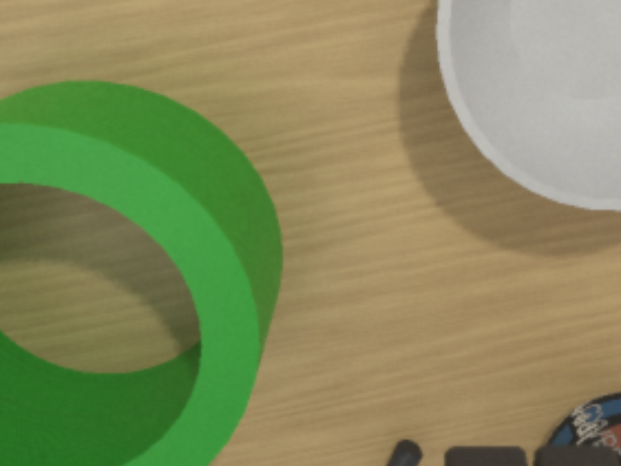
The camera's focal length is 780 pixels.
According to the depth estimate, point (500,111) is 19.8 centimetres from the camera.
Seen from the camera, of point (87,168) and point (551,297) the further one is point (551,297).
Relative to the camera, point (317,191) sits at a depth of 22.8 centimetres.
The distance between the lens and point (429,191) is 22.5 centimetres.
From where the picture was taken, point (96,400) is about 24.2 centimetres away.
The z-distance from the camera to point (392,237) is 23.2 centimetres.
